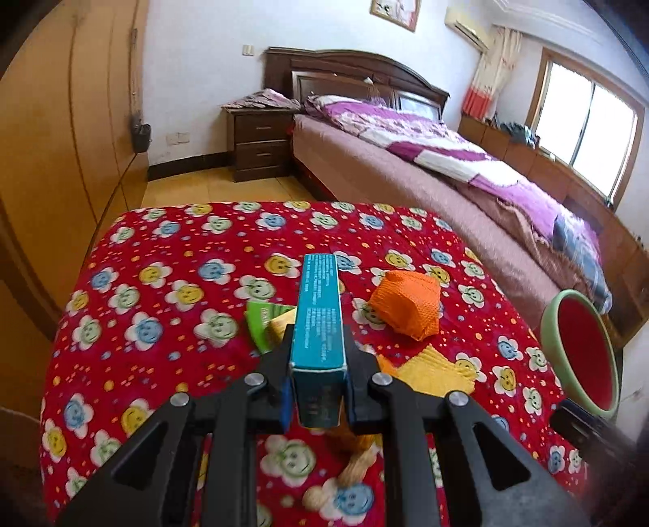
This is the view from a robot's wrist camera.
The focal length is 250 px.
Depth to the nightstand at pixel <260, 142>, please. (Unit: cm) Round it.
146
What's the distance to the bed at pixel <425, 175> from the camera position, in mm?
918
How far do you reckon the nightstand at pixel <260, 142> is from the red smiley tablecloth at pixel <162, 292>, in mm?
1532
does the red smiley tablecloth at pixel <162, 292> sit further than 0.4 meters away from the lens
No.
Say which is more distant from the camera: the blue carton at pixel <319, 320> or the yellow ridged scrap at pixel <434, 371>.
yellow ridged scrap
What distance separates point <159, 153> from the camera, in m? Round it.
1.42
